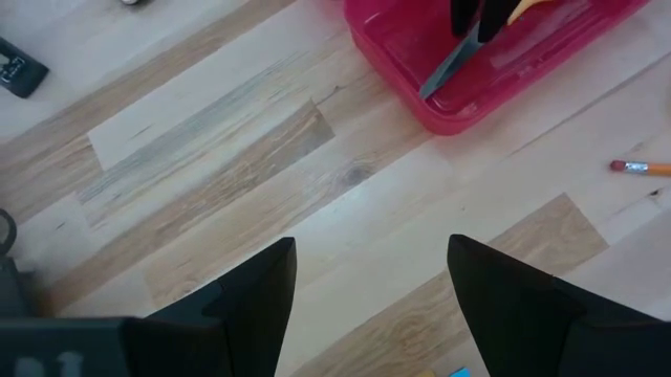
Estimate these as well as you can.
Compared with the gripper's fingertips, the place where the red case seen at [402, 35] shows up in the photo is higher.
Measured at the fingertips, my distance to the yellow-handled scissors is 22.3 cm.
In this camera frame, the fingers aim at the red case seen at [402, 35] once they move up.
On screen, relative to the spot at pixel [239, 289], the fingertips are higher.
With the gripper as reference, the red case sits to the right.
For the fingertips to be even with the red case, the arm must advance 21.5 cm.
